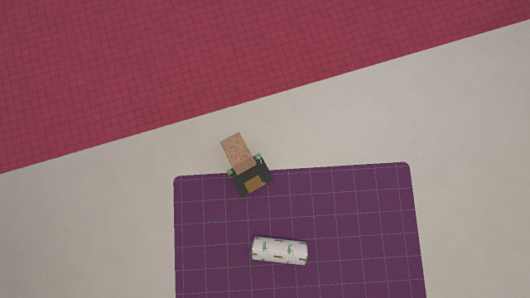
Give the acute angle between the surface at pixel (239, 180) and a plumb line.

About 90°

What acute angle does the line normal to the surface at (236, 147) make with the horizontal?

About 62°

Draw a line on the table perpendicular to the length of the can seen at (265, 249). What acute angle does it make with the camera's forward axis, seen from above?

About 6°

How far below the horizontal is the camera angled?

About 83°

